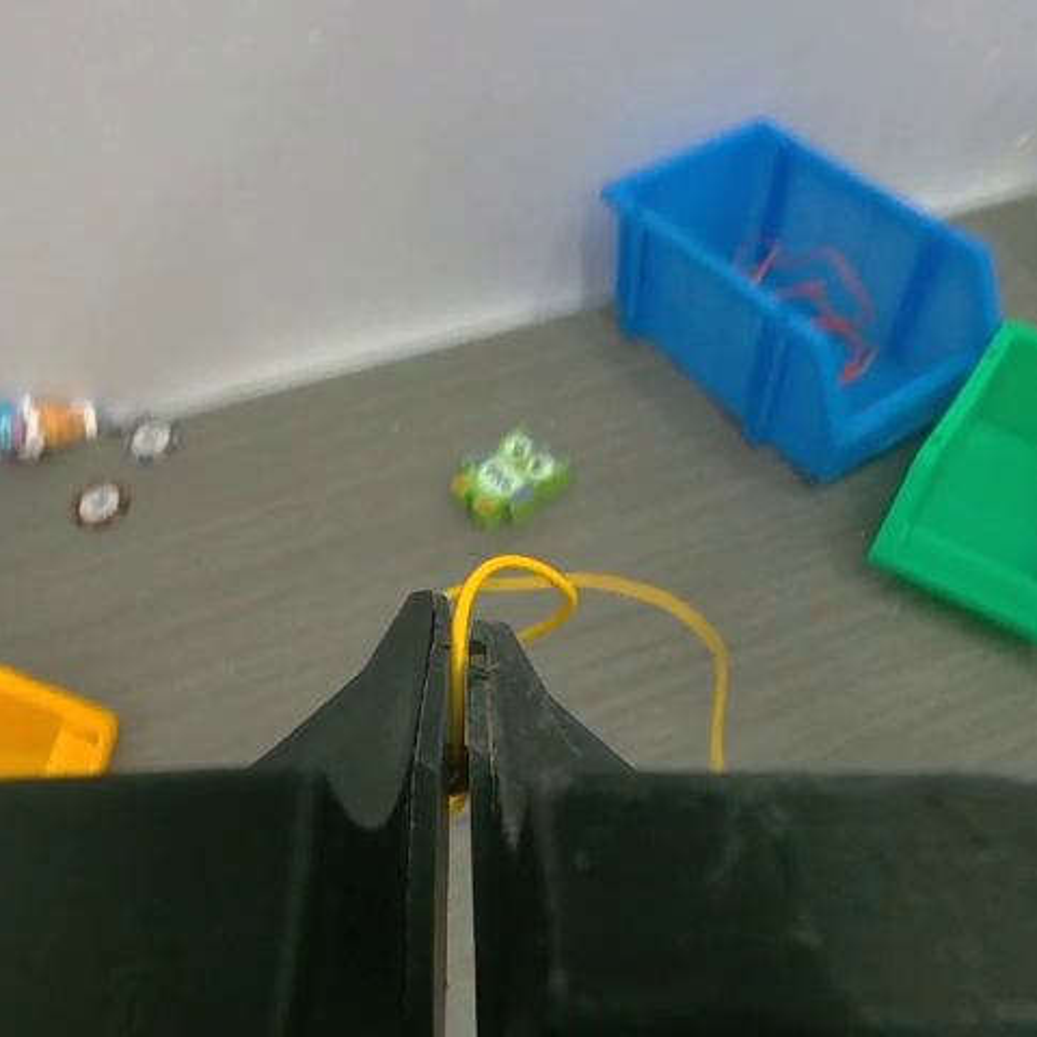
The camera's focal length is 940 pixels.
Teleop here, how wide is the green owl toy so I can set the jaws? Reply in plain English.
Somewhere near 6.7 cm.
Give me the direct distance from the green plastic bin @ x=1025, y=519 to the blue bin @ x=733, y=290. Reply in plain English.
Looks like 23.4 cm.
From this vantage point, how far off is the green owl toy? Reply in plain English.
I'd estimate 60.8 cm.
